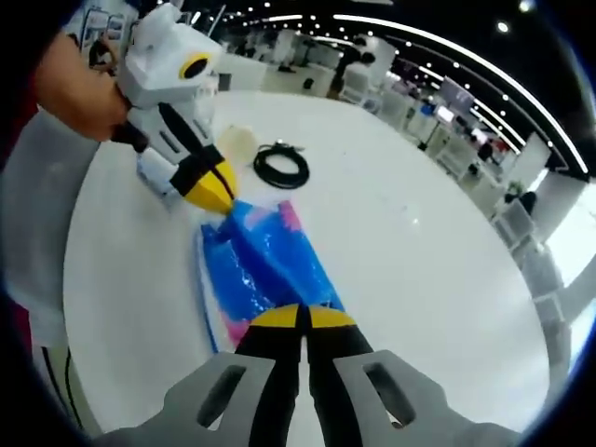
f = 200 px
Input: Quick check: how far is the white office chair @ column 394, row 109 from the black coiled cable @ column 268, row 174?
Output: 324.7 centimeters.
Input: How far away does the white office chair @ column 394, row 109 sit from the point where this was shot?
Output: 259.7 centimeters.
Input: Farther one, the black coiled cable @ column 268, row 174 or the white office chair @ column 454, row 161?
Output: The white office chair.
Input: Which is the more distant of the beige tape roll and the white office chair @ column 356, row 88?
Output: The white office chair.
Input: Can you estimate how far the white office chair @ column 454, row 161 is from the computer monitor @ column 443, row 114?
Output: 81.0 centimeters.
